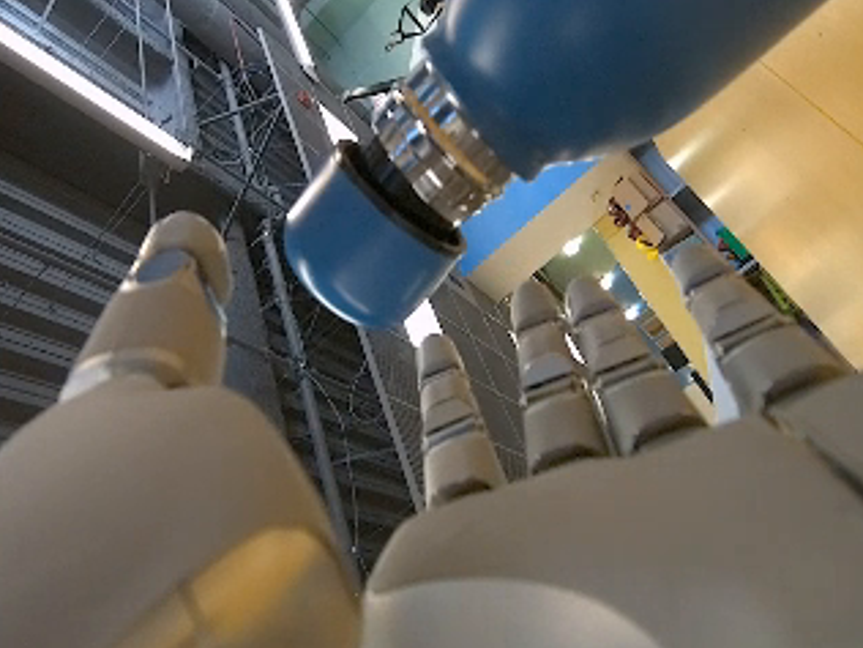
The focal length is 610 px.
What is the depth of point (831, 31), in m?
0.467
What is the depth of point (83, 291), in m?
3.533
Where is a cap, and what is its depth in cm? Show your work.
Position in the image: (356, 244)
Endpoints: (312, 183), (421, 299)
Span in pixels = √((421 − 312)² + (299 − 183)²) = 159 px
Real span ≈ 3.8 cm
Depth = focal length × real span / span in pixels = 610 × 3.8 / 159 = 14.6 cm
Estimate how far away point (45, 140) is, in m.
3.641
